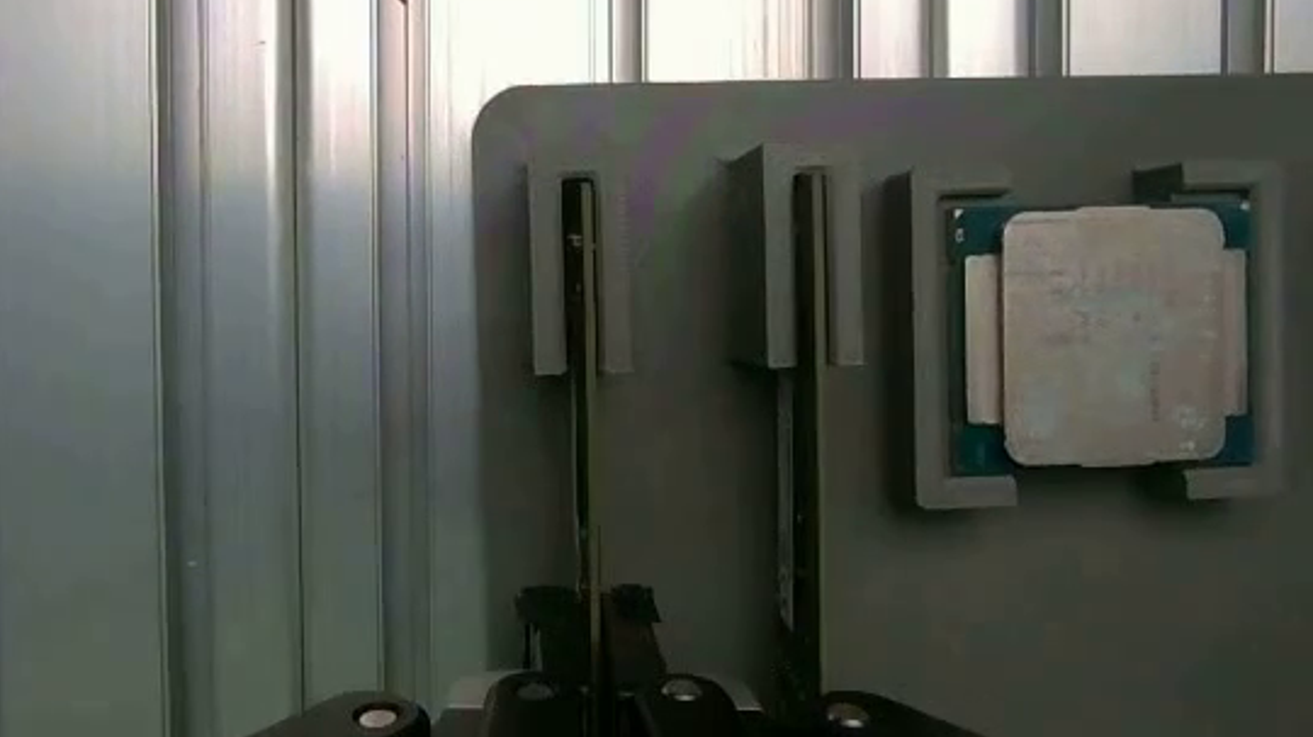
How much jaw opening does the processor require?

2.0 in.

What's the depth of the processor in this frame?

6.1 in.

